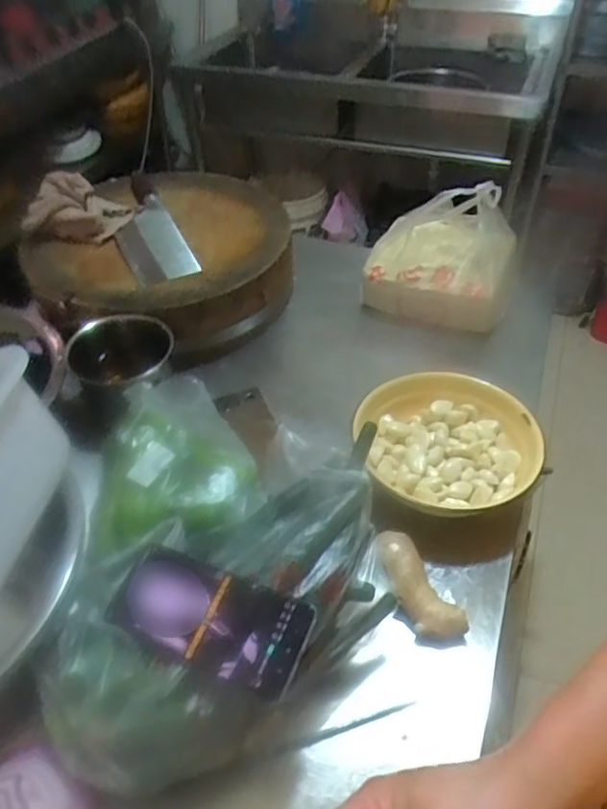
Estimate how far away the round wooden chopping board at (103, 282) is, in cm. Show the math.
Endpoints: (20, 265), (294, 267)
Physical span ~ 44.4 cm
Span in the image = sqrt((294 - 20)**2 + (267 - 265)**2) = 274 px
Focal length ~ 610 px
Depth = focal length * physical span / span in the image = 610 * 44.4 / 274 = 98.8 cm
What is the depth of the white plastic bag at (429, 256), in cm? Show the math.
Endpoints: (365, 261), (513, 261)
Physical span ~ 23.4 cm
Span in the image = 513 - 365 = 148 px
Depth = focal length * physical span / span in the image = 610 * 23.4 / 148 = 96.4 cm
